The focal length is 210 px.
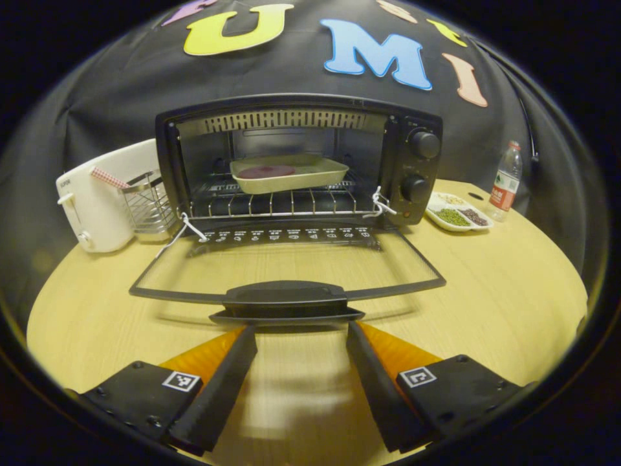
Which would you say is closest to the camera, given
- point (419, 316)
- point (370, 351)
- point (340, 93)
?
point (370, 351)

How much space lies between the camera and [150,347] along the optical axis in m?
0.12

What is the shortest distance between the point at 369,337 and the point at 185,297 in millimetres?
142

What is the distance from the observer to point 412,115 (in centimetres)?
18.3

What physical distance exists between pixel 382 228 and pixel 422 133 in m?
0.16

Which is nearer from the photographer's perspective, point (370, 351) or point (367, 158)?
point (370, 351)

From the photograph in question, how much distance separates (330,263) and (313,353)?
0.401 ft

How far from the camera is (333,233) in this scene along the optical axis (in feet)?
0.91

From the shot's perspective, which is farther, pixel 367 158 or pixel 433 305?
pixel 367 158

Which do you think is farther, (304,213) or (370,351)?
(304,213)

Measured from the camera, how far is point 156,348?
4.85 inches

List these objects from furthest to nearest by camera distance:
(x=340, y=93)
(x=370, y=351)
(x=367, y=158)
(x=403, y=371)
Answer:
(x=340, y=93)
(x=367, y=158)
(x=370, y=351)
(x=403, y=371)

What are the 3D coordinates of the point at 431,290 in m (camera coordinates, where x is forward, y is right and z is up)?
(0.203, 0.143, -0.074)

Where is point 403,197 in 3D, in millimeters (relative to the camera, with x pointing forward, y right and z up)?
(252, 125, 53)

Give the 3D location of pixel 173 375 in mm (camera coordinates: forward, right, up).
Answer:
(55, -60, -73)

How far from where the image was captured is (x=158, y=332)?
140mm

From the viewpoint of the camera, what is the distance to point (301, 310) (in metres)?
0.14

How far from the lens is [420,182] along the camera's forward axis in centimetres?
23.0

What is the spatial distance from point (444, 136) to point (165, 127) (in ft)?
2.39

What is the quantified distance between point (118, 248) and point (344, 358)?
0.37m

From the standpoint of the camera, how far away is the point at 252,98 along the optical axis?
16.2cm

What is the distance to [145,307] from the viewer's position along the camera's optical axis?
6.38 inches

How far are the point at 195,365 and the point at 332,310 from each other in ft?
0.34
